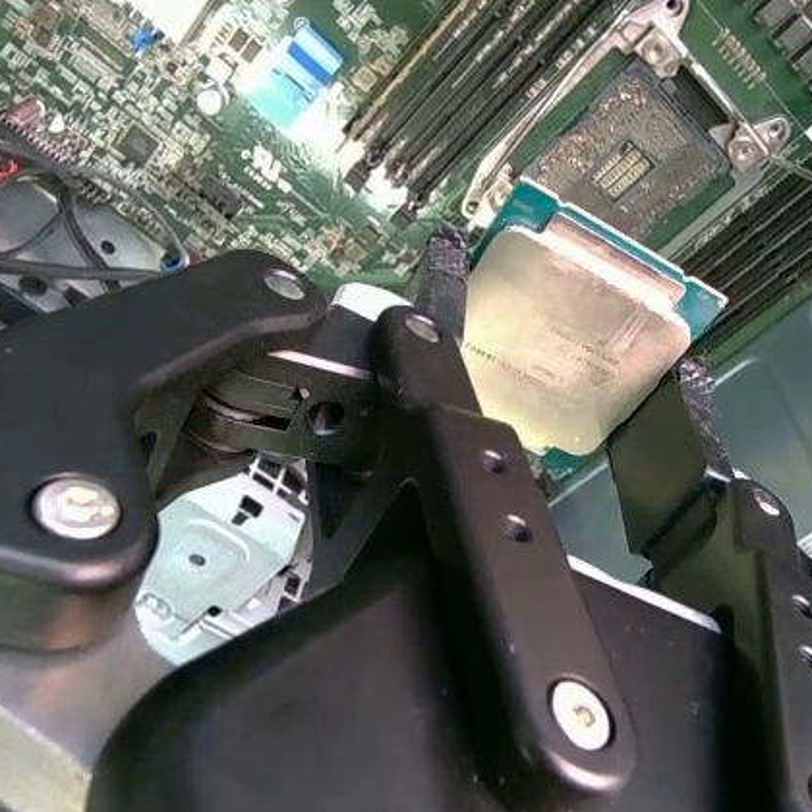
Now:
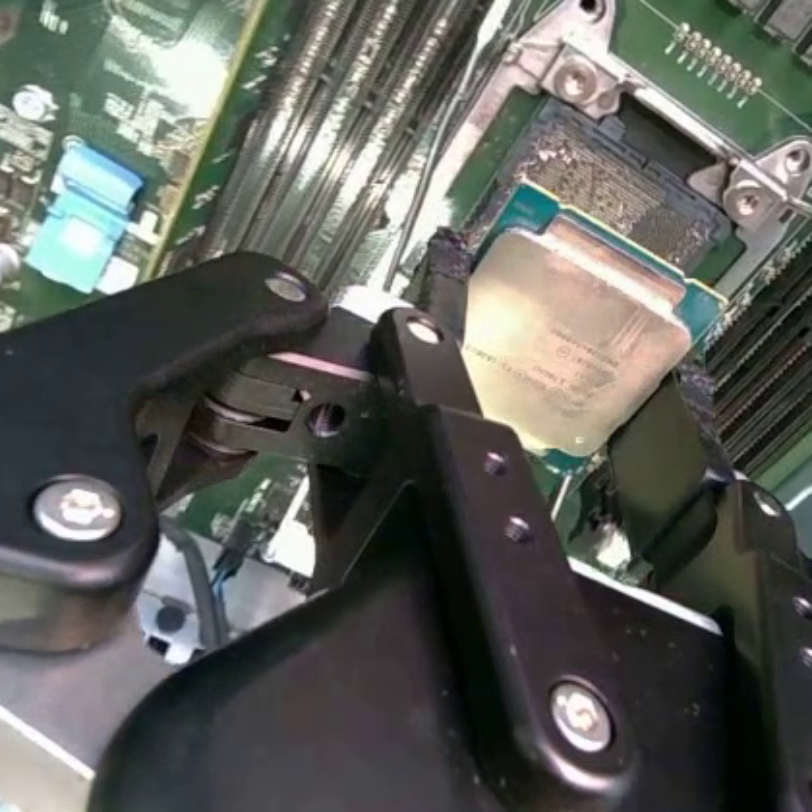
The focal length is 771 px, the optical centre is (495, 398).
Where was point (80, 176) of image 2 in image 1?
[300, 47]
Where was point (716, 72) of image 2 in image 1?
[739, 63]
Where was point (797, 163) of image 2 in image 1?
[776, 133]
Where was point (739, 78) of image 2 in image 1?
[753, 70]
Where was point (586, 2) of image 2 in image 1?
[671, 3]
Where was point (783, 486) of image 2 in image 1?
[726, 361]
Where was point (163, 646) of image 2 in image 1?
hidden
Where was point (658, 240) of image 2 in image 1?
[680, 167]
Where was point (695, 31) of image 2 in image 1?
[732, 35]
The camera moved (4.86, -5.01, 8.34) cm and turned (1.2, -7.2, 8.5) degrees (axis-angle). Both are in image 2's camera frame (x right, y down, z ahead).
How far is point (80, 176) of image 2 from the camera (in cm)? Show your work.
In image 1: (300, 47)
Lens distortion: small
Without the rotation = (300, 47) rotated by (-1.2, 7.2, -8.5) degrees = (355, 100)
Disparity in x = 355 - 80 = 275 px
Pixels from centre = 355 - 495 = -140 px
Depth = (focal length * move right - pixels from centre * move ahead) / disparity = (771 * 4.86 - (-140) * 8.34) / 275 = (3747.06 - (-1167.6)) / 275 = 4914.66 / 275 = 17.9 cm
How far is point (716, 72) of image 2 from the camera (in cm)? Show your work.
In image 1: (739, 63)
Lens distortion: small
Without the rotation = (739, 63) rotated by (-1.2, 7.2, -8.5) degrees = (793, 27)
Disparity in x = 793 - 716 = 77 px
Pixels from centre = 793 - 495 = 298 px
Depth = (focal length * move right - pixels from centre * move ahead) / disparity = (771 * 4.86 - 298 * 8.34) / 77 = (3747.06 - 2485.32) / 77 = 1261.74 / 77 = 16.4 cm
